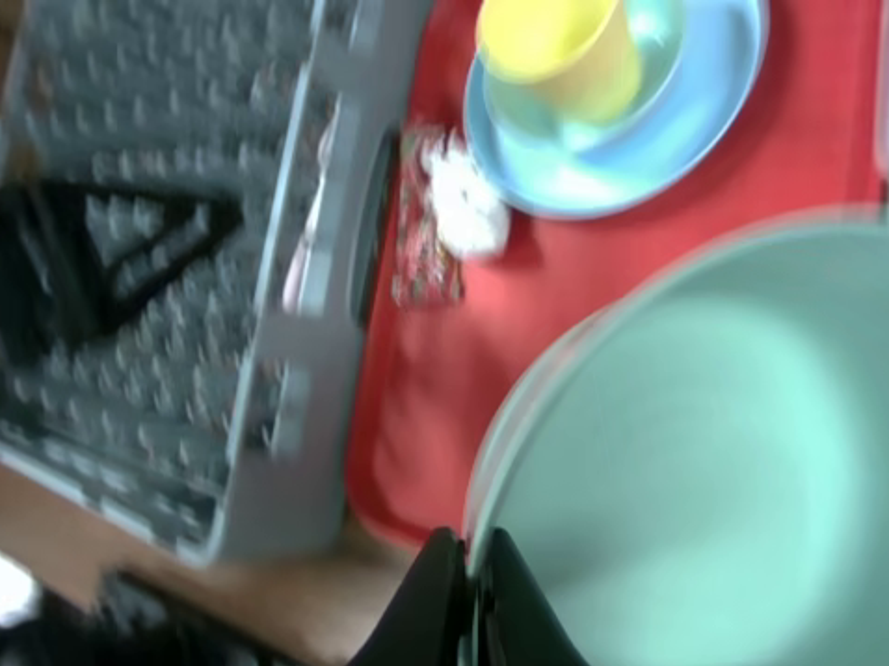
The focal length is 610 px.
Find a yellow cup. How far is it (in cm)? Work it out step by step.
Pixel: (558, 49)
Edges: (484, 61), (638, 61)
Span in pixels = 638 - 484 = 154 px
True span ~ 8.0 cm
Distance = focal length * true span / span in pixels = 610 * 8.0 / 154 = 31.7 cm
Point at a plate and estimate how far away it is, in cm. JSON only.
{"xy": [558, 185], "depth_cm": 37.8}
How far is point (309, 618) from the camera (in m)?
0.436
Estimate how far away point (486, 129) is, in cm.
40.9
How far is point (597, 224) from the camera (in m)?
0.366
